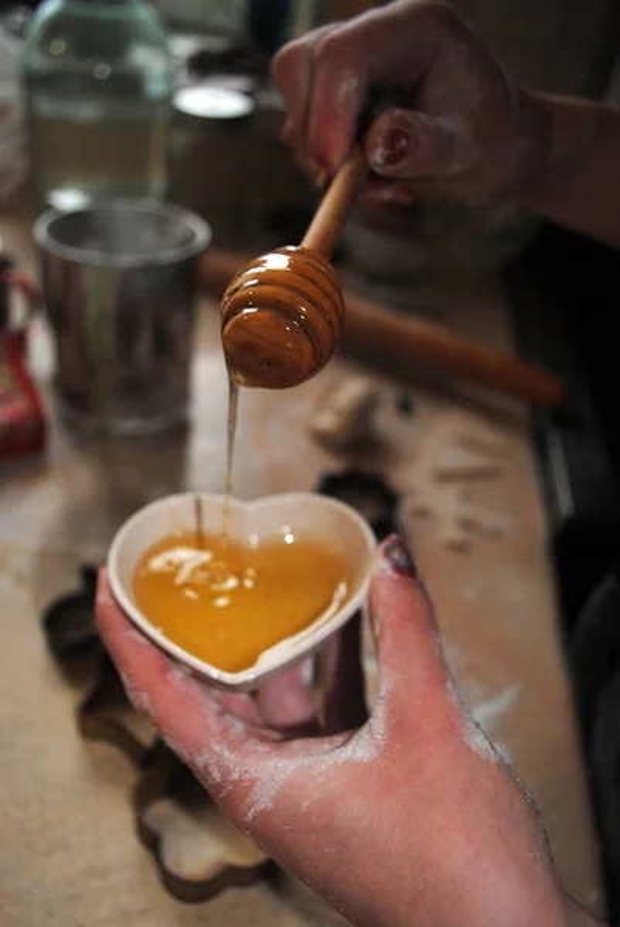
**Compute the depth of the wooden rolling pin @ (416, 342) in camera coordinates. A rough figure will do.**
about 74 centimetres

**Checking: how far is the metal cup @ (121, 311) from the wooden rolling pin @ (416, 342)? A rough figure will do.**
about 20 centimetres

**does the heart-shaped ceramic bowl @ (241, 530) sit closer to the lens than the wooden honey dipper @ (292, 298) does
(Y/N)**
N

